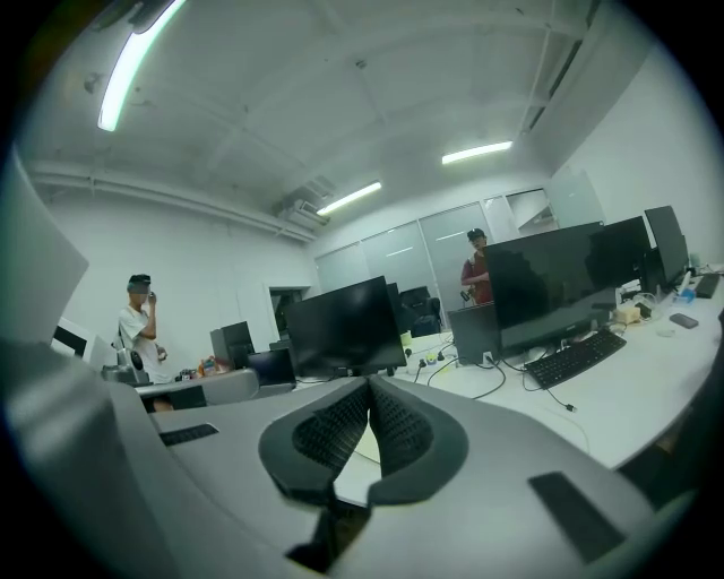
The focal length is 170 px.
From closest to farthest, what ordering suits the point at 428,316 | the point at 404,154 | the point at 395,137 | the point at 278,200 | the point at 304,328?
the point at 304,328
the point at 428,316
the point at 395,137
the point at 404,154
the point at 278,200

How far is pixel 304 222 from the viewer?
3610mm

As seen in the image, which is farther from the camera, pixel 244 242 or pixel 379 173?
pixel 379 173

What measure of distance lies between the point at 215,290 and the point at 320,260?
2367 mm

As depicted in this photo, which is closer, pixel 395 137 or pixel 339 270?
pixel 395 137

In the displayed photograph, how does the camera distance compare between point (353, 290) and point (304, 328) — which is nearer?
point (353, 290)

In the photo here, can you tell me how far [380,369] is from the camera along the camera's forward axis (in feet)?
2.79

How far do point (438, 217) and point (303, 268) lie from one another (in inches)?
123.34

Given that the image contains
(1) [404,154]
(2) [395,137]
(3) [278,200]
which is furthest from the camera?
(3) [278,200]

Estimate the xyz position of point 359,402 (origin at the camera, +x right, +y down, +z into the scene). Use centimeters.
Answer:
(-0.4, 6.5, 9.1)

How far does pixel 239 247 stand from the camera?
100.92 inches

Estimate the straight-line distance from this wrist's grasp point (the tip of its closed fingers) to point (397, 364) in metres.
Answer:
0.62

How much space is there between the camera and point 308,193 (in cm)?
327.1

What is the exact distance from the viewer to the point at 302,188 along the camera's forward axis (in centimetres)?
307.3

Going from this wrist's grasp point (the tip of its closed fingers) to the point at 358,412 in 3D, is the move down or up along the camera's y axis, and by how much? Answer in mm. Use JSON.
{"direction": "down", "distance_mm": 18}

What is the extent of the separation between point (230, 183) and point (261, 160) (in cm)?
75.6

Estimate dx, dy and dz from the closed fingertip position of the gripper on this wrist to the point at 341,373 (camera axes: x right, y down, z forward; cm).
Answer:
(-12.5, 39.5, 76.9)

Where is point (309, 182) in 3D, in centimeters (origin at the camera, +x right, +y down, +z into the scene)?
(-111.5, -217.2, 300.5)

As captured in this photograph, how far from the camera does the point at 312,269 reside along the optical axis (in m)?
4.06

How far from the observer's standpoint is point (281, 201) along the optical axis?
3.33 m

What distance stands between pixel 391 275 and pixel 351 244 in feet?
3.76

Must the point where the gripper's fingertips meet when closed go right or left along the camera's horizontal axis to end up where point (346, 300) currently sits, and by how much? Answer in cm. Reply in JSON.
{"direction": "left", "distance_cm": 7.3}

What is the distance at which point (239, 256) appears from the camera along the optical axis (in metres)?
2.54

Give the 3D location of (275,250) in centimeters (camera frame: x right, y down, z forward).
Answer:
(-187.0, -85.2, 328.9)

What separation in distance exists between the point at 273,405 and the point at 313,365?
902 mm

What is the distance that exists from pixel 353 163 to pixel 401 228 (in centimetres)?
160.8

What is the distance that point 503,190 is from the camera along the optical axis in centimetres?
249.7
